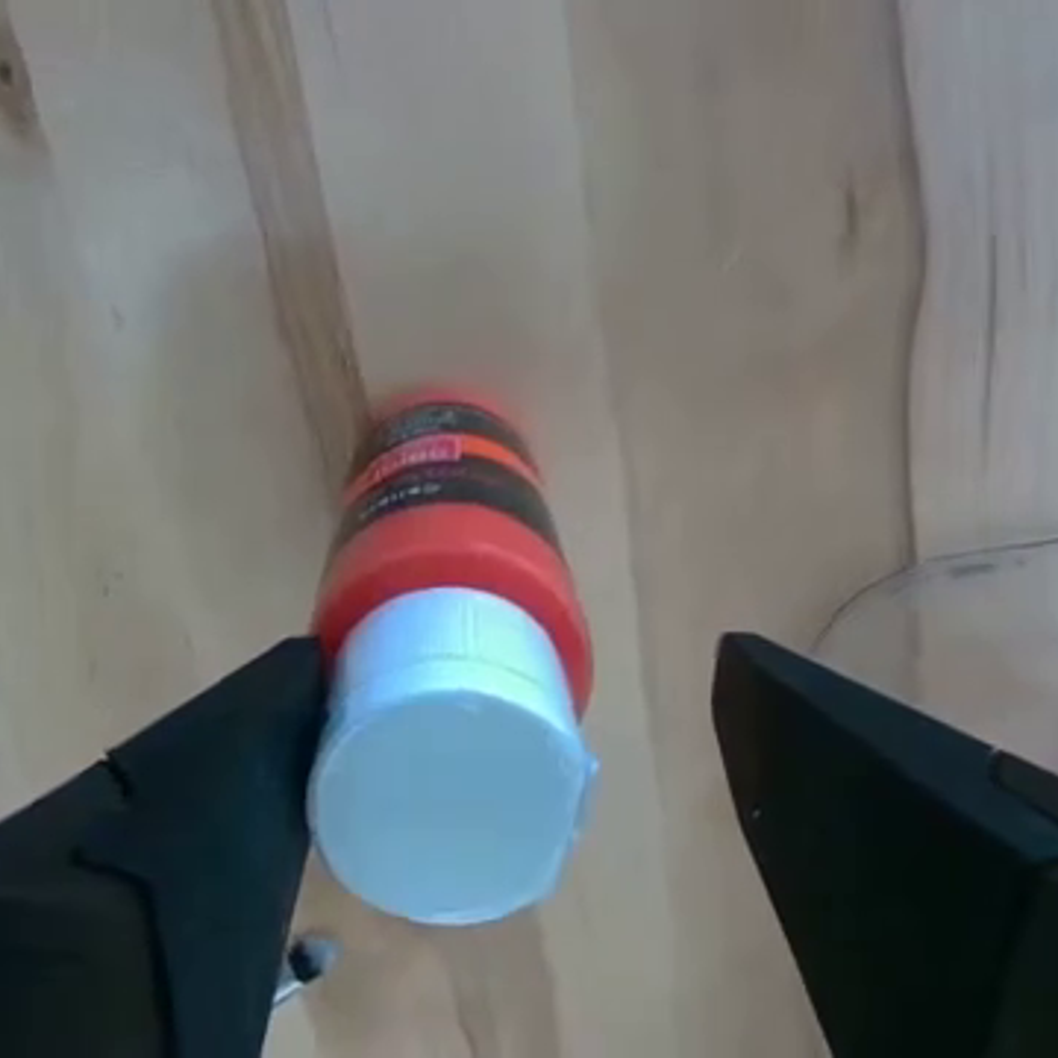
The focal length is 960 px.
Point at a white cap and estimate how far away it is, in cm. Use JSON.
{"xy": [451, 777], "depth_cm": 8.6}
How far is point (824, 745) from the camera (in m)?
0.085
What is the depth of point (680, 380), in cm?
17.4
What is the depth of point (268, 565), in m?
0.186
